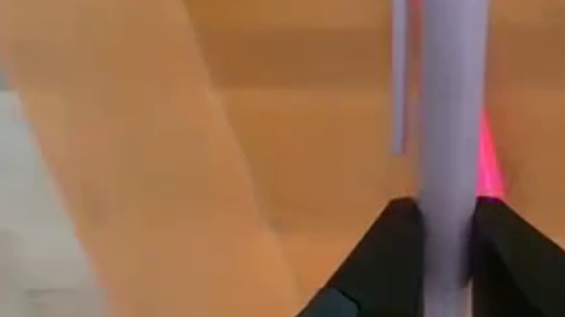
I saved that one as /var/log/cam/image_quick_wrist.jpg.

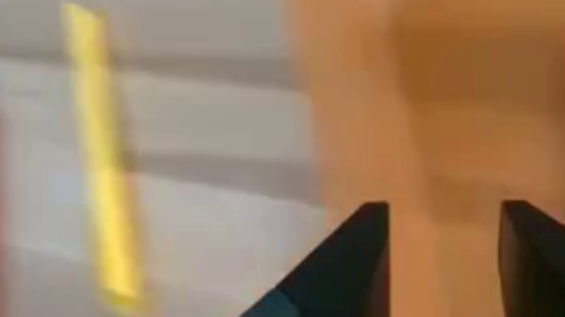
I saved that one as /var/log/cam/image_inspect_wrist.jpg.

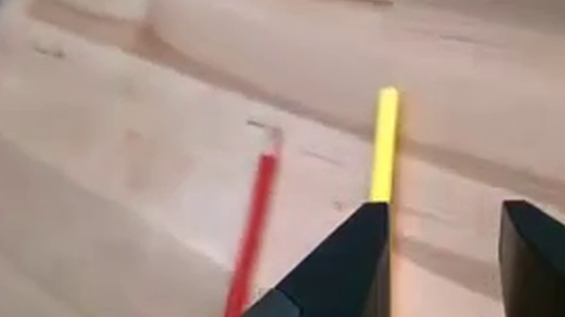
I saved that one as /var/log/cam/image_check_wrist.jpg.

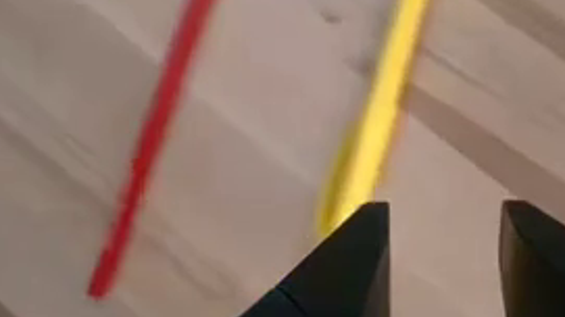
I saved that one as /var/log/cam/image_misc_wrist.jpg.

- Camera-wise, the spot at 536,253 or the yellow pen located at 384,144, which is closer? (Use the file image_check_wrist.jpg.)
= spot at 536,253
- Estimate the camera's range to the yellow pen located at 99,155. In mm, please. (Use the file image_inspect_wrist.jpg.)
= 320
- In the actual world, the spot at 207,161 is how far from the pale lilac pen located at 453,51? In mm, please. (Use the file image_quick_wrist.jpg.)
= 124
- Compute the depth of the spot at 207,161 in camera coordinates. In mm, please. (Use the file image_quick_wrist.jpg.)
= 206
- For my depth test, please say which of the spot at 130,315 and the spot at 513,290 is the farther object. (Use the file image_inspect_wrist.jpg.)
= spot at 130,315
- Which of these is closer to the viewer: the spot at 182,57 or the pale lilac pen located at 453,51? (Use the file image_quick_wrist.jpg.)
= pale lilac pen located at 453,51
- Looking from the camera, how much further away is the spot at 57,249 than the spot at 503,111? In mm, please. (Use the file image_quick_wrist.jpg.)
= 53
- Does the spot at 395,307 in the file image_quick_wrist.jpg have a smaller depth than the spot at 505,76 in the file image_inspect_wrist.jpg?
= yes
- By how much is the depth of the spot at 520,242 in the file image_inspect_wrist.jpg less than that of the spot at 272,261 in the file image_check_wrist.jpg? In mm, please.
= 264
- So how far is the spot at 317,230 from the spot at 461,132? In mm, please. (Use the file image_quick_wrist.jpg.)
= 109
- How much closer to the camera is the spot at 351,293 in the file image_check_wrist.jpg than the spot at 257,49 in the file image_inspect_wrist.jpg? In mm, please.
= 211
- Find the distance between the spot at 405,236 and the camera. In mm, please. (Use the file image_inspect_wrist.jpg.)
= 255
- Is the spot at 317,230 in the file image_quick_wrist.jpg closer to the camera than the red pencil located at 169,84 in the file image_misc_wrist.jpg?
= yes
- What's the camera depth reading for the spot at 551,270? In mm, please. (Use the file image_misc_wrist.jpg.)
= 77
